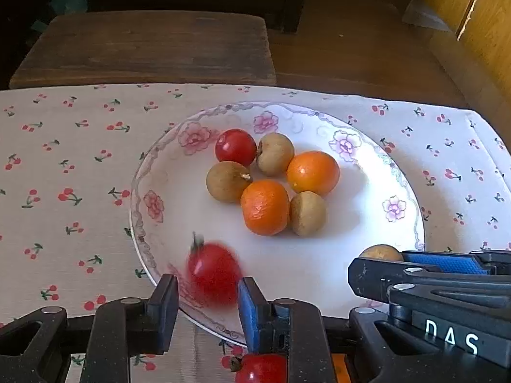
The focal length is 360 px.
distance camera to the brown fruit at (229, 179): 231 millimetres
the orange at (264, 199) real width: 29 millimetres
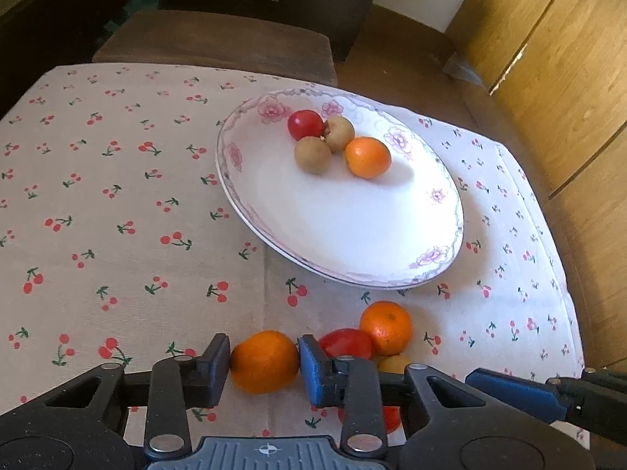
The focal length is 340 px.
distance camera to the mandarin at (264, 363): 144 millimetres
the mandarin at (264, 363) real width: 32 millimetres
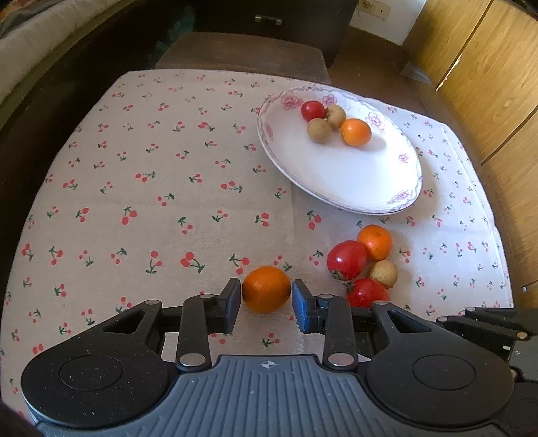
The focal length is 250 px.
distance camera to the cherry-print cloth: 205 millimetres
